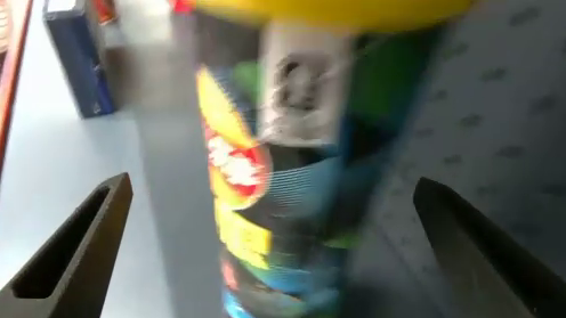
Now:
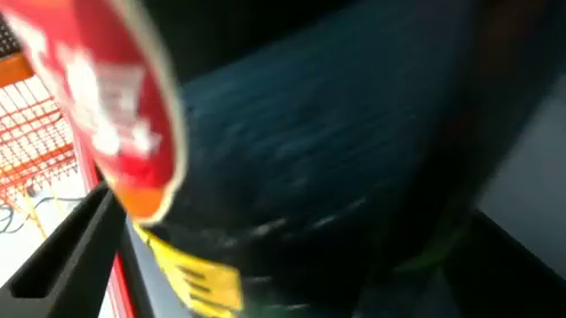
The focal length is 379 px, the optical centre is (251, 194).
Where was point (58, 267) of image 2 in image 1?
on the gripper
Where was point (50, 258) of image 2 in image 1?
on the gripper
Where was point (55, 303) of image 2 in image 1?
on the gripper
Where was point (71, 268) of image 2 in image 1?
on the gripper
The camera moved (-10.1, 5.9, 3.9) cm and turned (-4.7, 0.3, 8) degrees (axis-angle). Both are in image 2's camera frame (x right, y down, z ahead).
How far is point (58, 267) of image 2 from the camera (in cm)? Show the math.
Same point in image 1: it moves with the camera, so can't triangulate
Estimated depth ≈ 8.7 cm
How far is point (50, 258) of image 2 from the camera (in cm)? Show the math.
Same point in image 1: it moves with the camera, so can't triangulate
Estimated depth ≈ 8.7 cm
